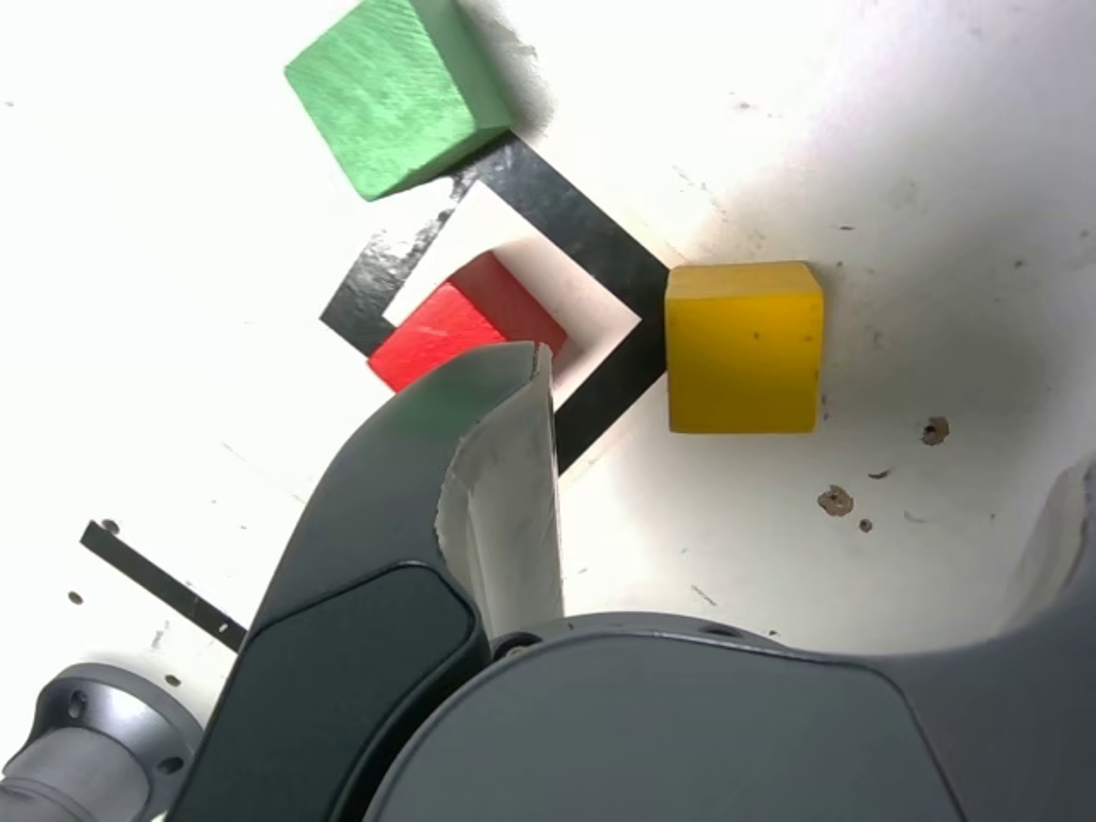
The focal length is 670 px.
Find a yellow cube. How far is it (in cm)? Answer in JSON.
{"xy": [742, 345], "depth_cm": 17.7}
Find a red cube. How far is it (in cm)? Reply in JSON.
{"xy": [463, 324], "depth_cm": 19.3}
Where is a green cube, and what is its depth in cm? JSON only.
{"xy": [399, 89], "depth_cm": 16.9}
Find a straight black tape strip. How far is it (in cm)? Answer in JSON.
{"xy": [165, 586], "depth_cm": 33.0}
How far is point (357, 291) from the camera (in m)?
0.240
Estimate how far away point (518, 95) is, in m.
0.201
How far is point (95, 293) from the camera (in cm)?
26.4
